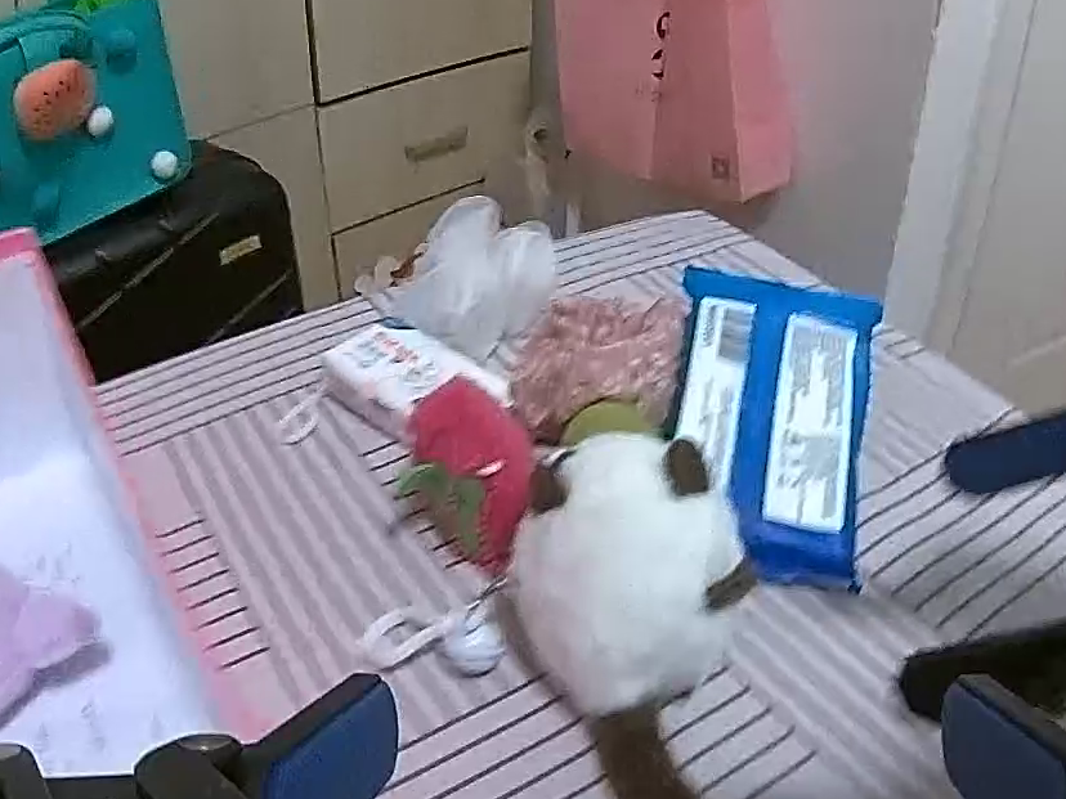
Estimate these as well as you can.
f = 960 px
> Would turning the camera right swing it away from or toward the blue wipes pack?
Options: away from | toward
toward
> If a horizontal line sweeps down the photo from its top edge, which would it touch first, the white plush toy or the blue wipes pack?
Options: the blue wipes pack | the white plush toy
the blue wipes pack
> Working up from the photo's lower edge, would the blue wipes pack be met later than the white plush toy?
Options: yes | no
yes
